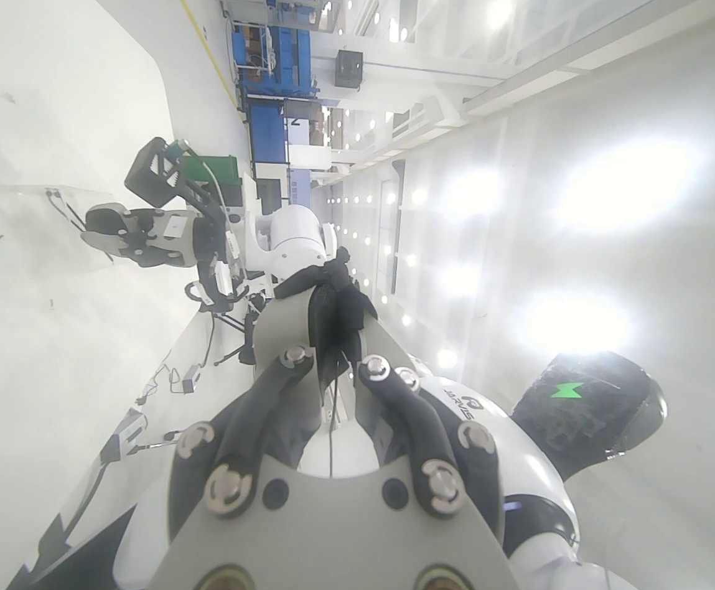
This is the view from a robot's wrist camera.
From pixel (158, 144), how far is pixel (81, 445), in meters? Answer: roughly 0.369 meters
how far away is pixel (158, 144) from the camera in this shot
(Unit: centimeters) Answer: Close to 26.6 centimeters.
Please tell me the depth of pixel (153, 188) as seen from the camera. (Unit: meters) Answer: 0.253 meters.
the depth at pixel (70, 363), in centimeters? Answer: Pixel (70, 363) sits about 31.5 centimeters away.
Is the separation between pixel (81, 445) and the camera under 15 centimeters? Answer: no
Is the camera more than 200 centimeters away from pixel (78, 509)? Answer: no
